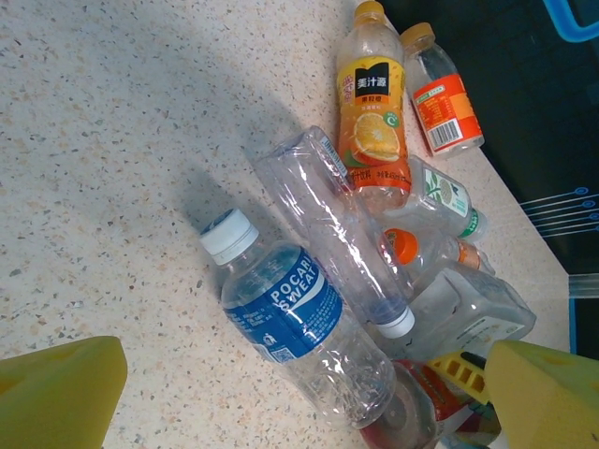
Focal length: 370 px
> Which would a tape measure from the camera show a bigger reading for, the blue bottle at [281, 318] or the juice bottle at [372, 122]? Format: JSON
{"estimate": "the juice bottle"}
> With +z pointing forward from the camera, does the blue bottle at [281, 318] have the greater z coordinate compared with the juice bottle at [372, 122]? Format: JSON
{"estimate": "no"}
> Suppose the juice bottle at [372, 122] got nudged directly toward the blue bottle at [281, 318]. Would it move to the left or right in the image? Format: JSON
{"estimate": "left"}
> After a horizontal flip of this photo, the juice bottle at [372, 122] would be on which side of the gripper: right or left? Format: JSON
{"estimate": "left"}
